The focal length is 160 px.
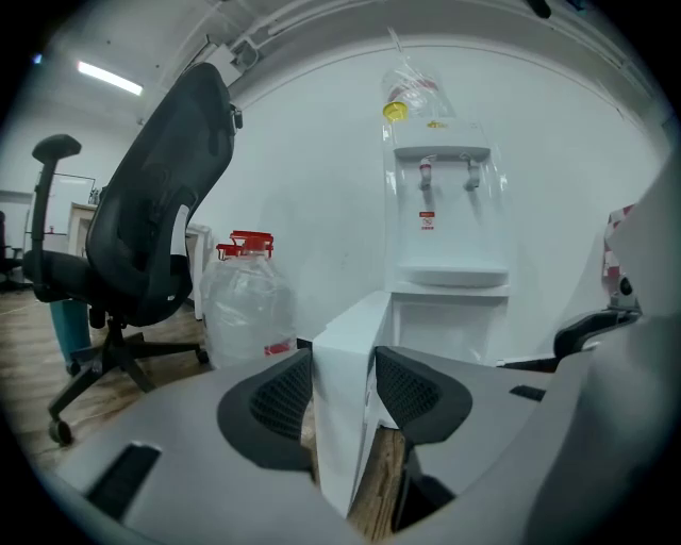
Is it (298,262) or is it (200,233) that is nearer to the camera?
(298,262)

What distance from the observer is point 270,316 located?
13.48 inches

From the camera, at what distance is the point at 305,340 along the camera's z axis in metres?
0.752

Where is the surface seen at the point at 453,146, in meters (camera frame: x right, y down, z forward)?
(0.261, -0.293, 0.271)

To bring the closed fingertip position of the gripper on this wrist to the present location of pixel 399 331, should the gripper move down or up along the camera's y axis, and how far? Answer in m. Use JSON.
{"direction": "down", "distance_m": 0.088}

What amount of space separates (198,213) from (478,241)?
6.704 ft

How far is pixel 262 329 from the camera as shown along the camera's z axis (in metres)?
0.335

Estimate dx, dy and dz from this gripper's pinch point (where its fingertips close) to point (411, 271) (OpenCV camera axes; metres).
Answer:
(0.131, -0.053, 0.197)

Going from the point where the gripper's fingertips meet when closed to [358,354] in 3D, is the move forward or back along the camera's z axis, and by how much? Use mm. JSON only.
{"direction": "back", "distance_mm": 30}

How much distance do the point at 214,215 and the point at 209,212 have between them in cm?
13.6

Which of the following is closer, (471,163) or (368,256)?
(471,163)

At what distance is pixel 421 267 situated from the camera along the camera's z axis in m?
0.293

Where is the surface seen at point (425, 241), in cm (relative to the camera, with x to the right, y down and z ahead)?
(18.6, -6.9, 33.2)

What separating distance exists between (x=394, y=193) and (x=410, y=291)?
0.719ft

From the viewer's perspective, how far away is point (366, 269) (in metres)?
0.645

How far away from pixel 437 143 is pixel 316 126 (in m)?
0.820

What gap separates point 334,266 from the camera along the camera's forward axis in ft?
2.288

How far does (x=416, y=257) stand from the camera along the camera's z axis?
0.336 m

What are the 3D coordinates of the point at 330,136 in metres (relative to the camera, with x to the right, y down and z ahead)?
(-0.062, -0.731, 0.715)

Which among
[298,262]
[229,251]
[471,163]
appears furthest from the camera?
[298,262]

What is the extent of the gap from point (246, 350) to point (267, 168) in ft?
3.448

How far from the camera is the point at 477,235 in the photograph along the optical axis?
0.949 feet

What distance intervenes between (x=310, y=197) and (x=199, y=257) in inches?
40.47

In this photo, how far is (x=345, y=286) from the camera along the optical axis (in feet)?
2.228

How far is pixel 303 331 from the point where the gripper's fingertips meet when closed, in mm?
718

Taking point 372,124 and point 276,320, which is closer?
point 276,320

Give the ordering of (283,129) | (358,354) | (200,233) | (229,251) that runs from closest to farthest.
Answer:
(358,354)
(229,251)
(283,129)
(200,233)
